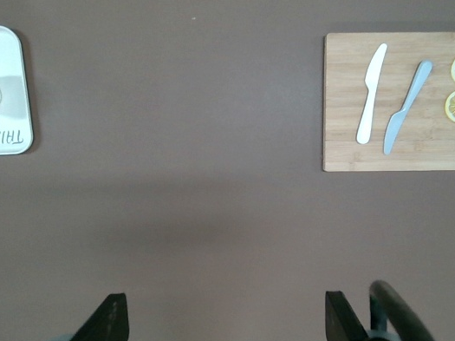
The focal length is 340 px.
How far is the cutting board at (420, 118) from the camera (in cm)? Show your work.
Actual span ≈ 23.6 cm
Edge pixels: (420, 33), (420, 169)
Apparent span = 169 - 33 = 136 px
Distance = focal length * actual span / apparent span = 340 * 23.6 / 136 = 59.0 cm
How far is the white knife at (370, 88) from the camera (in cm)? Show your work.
Actual span ≈ 16.6 cm
Edge pixels: (360, 143), (379, 47)
Apparent span = sqrt((379 - 360)^2 + (143 - 47)^2) = 98 px
Distance = focal length * actual span / apparent span = 340 * 16.6 / 98 = 57.6 cm
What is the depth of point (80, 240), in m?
0.628
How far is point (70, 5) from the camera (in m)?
0.577
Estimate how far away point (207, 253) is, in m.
0.631
